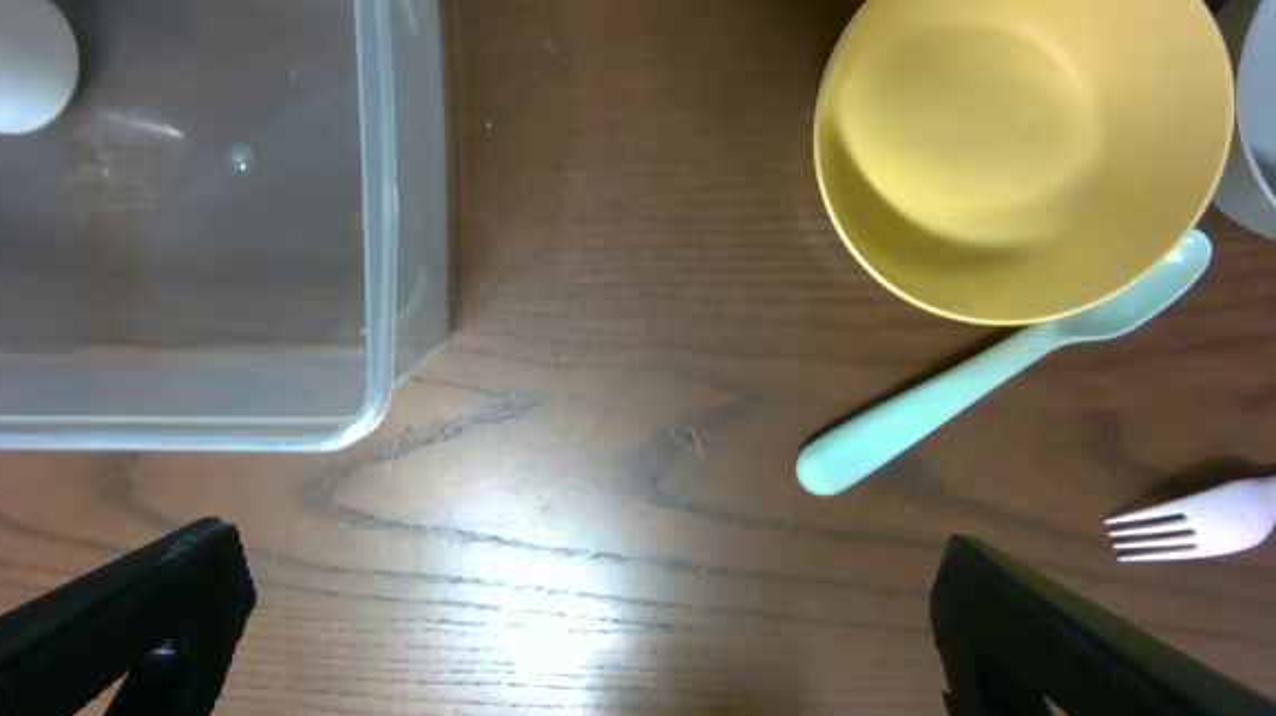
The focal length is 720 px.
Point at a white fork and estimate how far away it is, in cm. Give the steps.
Pixel: (1217, 522)
Edge pixels: (1197, 494), (1216, 555)
Size in the image = √((1216 − 1197)² + (555 − 494)²) = 64 px
Real size ≈ 2.3 cm
Distance = focal length × real size / size in the image = 720 × 2.3 / 64 = 25.9 cm
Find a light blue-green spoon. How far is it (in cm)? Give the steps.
Pixel: (867, 440)
Edge pixels: (799, 481), (1211, 252)
Size in the image = √((1211 − 799)² + (481 − 252)²) = 471 px
Real size ≈ 16.3 cm
Distance = focal length × real size / size in the image = 720 × 16.3 / 471 = 24.9 cm
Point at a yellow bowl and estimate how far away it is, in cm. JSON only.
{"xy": [1025, 102], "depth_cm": 25.3}
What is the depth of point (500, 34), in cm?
27.4
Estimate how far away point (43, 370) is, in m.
0.32
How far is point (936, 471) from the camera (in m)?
0.27
